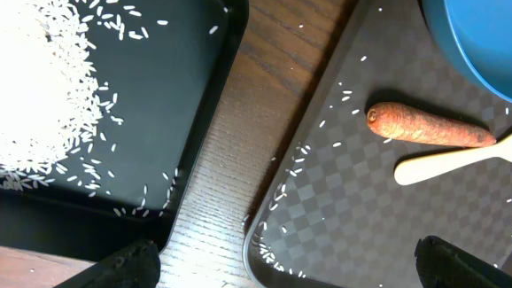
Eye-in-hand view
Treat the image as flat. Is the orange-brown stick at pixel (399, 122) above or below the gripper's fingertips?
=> above
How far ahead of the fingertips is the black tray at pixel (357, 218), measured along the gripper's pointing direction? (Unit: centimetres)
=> 13.0 cm
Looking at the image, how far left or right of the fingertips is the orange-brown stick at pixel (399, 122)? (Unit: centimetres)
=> right: 8.1 cm
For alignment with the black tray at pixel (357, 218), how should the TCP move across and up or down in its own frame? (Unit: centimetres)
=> right: 6.3 cm / down: 9.1 cm
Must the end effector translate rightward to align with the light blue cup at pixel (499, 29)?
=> yep
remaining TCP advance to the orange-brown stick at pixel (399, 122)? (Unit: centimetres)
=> 12.1 cm
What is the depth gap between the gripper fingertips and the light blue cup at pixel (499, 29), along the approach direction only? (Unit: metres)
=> 0.177 m
